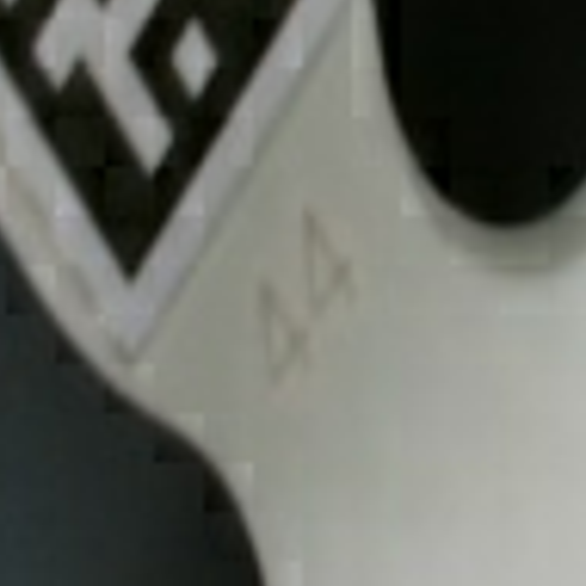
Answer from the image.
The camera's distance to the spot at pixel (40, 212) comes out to 8.3 cm.
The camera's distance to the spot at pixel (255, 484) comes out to 8.4 cm.
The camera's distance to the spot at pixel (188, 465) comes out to 12.3 cm.
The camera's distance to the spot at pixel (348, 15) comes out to 7.9 cm.
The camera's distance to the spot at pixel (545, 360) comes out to 8.0 cm.
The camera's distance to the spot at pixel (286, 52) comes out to 8.0 cm.
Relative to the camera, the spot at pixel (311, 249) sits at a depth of 8.1 cm.
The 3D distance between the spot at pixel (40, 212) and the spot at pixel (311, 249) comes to 2.2 cm.
